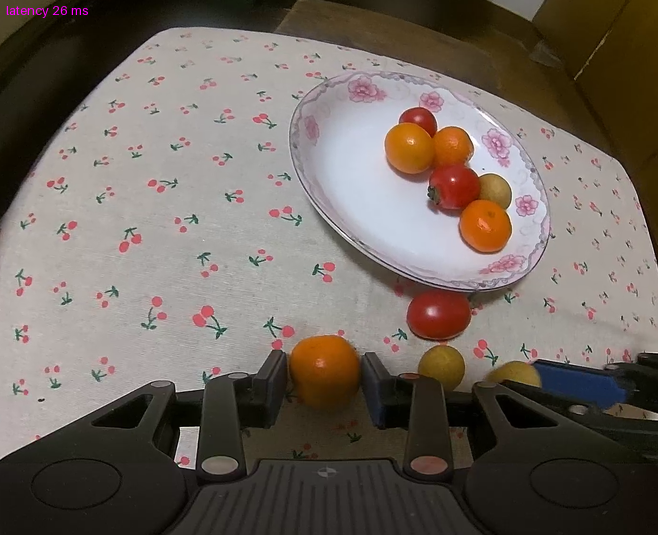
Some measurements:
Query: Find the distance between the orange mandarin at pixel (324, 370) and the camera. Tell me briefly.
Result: Depth: 13.9 cm.
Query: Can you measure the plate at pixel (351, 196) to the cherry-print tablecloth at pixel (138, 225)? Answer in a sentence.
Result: It's about 13.1 cm.
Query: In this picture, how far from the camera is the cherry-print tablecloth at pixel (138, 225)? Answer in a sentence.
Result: The cherry-print tablecloth at pixel (138, 225) sits about 18.7 cm away.
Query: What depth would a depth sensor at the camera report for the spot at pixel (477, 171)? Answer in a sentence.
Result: The spot at pixel (477, 171) sits about 25.5 cm away.
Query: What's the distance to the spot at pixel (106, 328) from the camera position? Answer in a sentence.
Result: I'd estimate 15.9 cm.
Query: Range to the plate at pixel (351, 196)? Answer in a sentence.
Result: It's about 21.6 cm away.
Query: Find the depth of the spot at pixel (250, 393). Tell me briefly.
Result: 10.4 cm, roughly.
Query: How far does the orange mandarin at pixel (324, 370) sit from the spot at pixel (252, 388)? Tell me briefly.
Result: Estimated: 3.9 cm.
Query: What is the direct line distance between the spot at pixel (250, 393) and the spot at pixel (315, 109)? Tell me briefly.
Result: ~18.7 cm
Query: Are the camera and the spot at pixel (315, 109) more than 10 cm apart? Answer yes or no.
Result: yes
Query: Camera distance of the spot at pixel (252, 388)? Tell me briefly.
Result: Depth: 10.7 cm.
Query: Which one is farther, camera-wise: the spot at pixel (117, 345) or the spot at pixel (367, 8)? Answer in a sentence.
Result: The spot at pixel (367, 8) is further away.
